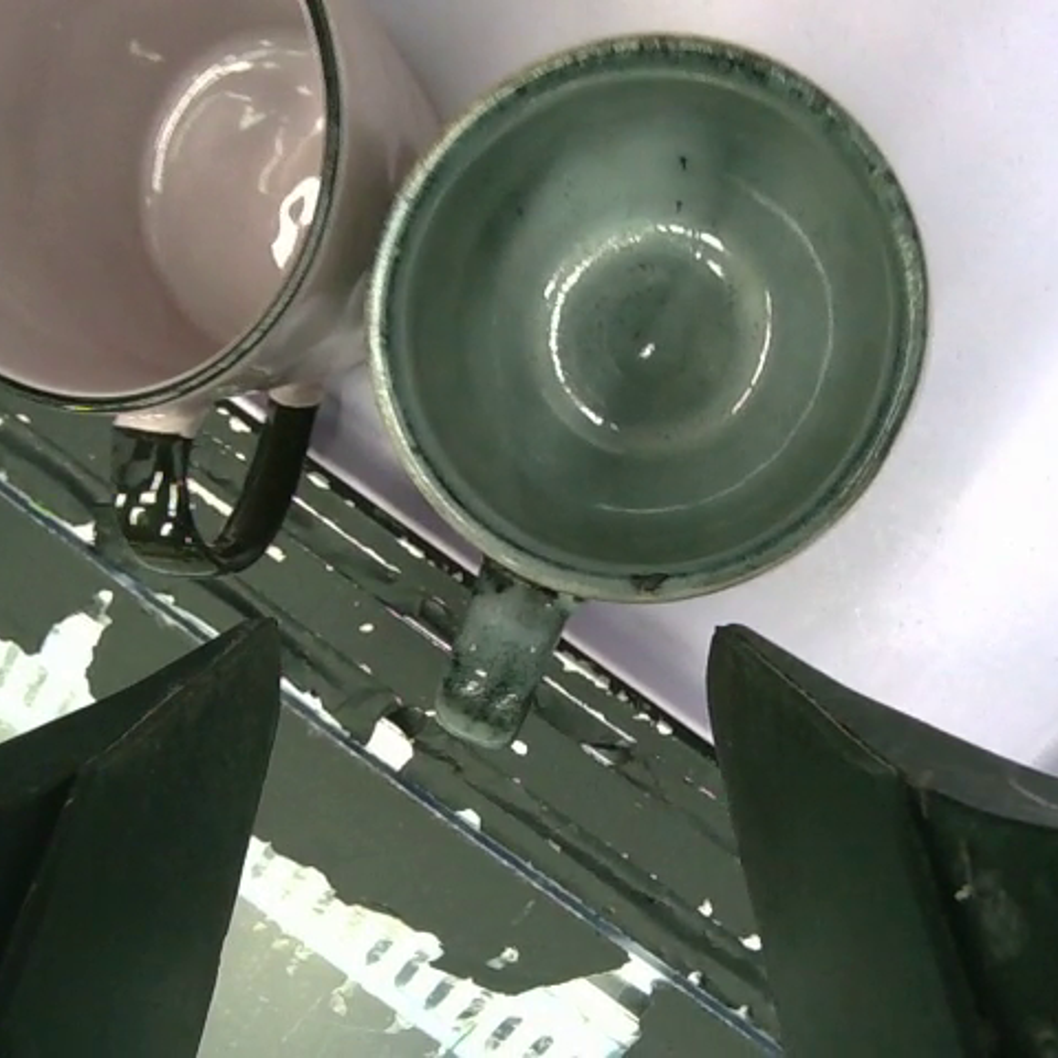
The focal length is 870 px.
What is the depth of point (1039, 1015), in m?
0.06
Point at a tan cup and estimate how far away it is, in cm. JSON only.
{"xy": [126, 199], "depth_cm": 20.4}
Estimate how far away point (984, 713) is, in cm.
21.0
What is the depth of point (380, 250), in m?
0.13
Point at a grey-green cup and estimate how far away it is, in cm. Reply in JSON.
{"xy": [651, 292], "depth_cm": 18.8}
